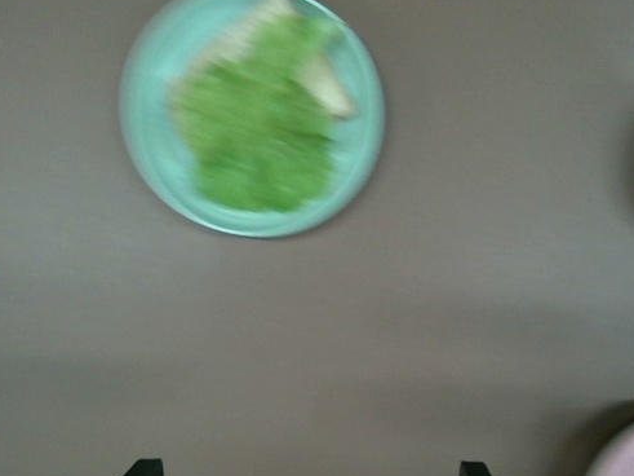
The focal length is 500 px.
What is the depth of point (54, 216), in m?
0.419
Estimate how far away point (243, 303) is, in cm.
43.2
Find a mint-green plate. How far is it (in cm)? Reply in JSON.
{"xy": [193, 18], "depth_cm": 39.9}
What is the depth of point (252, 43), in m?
0.390
